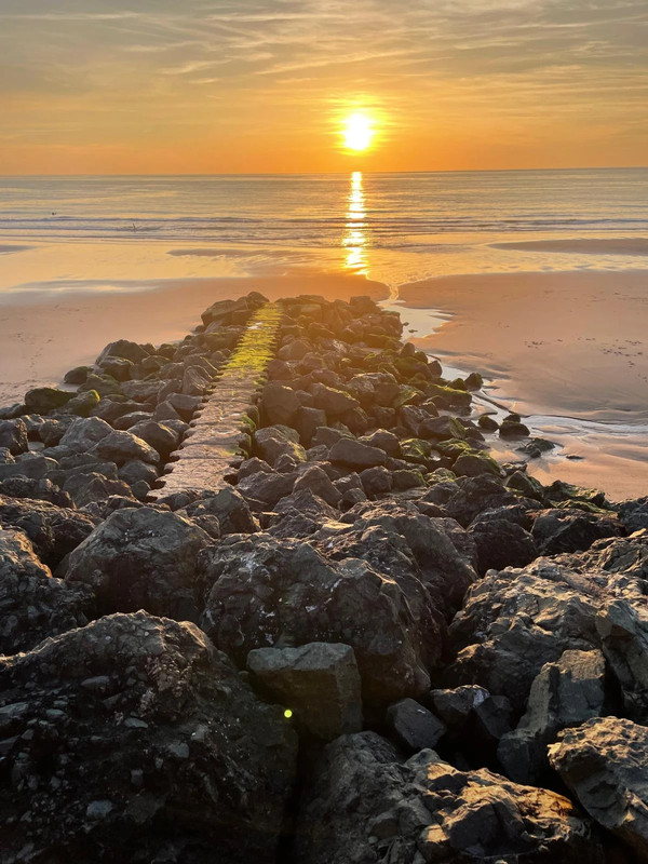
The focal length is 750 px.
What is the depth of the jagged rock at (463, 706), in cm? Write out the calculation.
Edge pixels: (430, 696), (489, 696)
Real size ≈ 32.2 cm
Size in pixels = 489 - 430 = 59 px
Depth = focal length * real size / size in pixels = 750 * 32.2 / 59 = 409.3 cm
